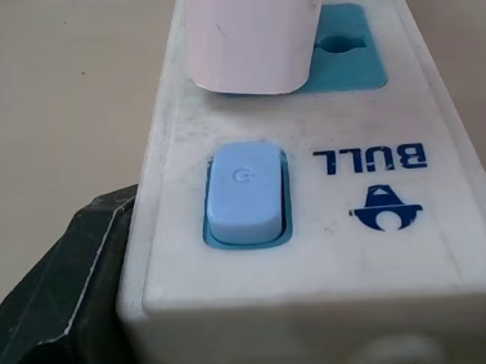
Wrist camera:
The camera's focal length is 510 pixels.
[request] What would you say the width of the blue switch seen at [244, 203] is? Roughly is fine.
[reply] 1 cm
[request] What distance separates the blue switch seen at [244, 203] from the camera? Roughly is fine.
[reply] I'd say 7 cm.
